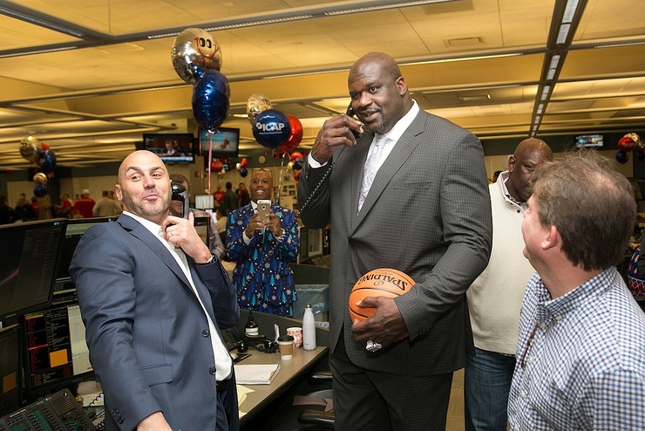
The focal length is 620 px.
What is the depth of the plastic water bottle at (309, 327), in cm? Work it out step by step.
Endpoints: (308, 304), (310, 350)
Actual span ≈ 26.7 cm
Span in pixels = √((310 - 308)² + (350 - 304)²) = 46 px
Depth = focal length × actual span / span in pixels = 620 × 26.7 / 46 = 359.9 cm
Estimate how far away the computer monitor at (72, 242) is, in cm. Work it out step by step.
Endpoints: (112, 216), (60, 279)
Actual span ≈ 35.9 cm
Span in pixels = √((112 - 60)² + (279 - 216)²) = 82 px
Depth = focal length × actual span / span in pixels = 620 × 35.9 / 82 = 271.4 cm
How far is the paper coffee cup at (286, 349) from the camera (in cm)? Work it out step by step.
Endpoints: (285, 335), (285, 360)
Actual span ≈ 13.9 cm
Span in pixels = 360 - 335 = 25 px
Depth = focal length × actual span / span in pixels = 620 × 13.9 / 25 = 344.7 cm
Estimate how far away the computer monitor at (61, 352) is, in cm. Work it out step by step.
Endpoints: (58, 306), (58, 389)
Actual span ≈ 32.6 cm
Span in pixels = 389 - 306 = 83 px
Depth = focal length × actual span / span in pixels = 620 × 32.6 / 83 = 243.5 cm
